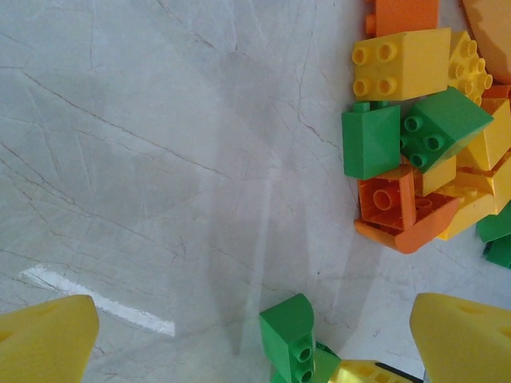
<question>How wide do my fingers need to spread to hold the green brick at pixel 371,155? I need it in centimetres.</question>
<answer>Approximately 3.4 centimetres.</answer>
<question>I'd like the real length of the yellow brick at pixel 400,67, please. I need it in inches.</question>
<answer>Approximately 1.9 inches.</answer>
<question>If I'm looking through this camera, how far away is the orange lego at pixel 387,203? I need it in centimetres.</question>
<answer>Approximately 18.7 centimetres.</answer>
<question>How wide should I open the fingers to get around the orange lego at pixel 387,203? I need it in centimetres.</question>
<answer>Approximately 3.2 centimetres.</answer>
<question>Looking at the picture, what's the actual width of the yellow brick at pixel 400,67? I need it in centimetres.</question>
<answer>Approximately 3.1 centimetres.</answer>
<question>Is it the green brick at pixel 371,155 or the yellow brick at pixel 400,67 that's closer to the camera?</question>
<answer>The yellow brick.</answer>
